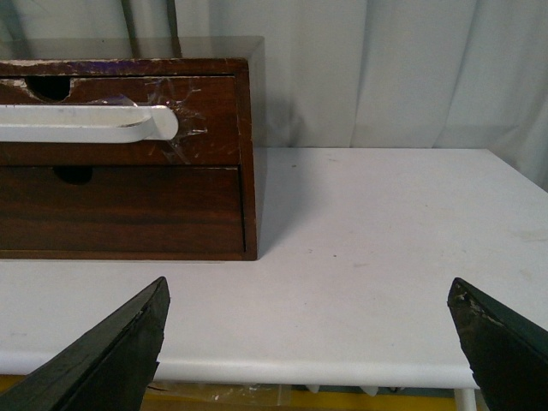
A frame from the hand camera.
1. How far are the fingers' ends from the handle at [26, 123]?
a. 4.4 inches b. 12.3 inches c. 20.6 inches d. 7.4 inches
b
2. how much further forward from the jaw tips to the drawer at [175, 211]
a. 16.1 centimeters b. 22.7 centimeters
b
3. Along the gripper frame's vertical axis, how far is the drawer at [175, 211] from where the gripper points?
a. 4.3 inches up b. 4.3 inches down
b
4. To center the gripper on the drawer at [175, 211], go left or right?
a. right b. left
b
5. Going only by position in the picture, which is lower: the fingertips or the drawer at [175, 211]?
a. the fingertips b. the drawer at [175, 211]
a
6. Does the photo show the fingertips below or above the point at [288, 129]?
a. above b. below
b
